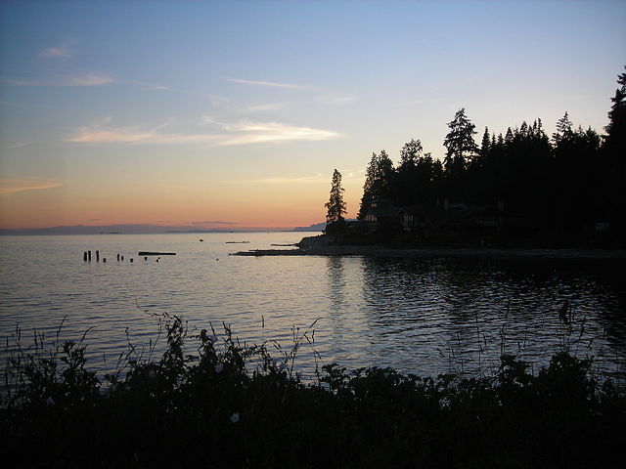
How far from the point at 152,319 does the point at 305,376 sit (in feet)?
47.0

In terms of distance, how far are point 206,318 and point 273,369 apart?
19719 millimetres

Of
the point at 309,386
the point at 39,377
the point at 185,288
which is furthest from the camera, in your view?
the point at 185,288

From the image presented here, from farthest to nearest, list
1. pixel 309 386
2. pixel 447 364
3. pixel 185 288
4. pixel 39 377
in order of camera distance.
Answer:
pixel 185 288 → pixel 447 364 → pixel 309 386 → pixel 39 377

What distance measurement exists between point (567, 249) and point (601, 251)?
5275 mm

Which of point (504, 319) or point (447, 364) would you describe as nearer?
point (447, 364)

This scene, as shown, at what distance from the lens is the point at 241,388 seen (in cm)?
698

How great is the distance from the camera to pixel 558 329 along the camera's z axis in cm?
2128

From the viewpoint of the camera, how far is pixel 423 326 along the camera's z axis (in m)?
22.7

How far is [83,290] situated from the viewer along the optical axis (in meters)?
40.4

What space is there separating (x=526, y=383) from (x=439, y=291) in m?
28.9

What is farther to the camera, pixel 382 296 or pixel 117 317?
pixel 382 296

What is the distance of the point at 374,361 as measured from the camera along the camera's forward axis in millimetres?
16328

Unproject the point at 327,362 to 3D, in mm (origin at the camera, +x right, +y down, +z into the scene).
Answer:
(490, 4413, 16234)

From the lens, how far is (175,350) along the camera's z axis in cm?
745

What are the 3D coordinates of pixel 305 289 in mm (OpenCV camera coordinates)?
(-642, 4836, 41094)

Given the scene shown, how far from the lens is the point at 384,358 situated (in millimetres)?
16719

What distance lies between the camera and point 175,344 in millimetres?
7551

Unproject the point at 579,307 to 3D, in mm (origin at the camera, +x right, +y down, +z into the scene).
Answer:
(15672, 4285, 27609)

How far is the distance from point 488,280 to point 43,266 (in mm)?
62445

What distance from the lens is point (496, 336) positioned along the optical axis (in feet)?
64.7

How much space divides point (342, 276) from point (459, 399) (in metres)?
44.4

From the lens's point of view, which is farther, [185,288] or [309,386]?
[185,288]
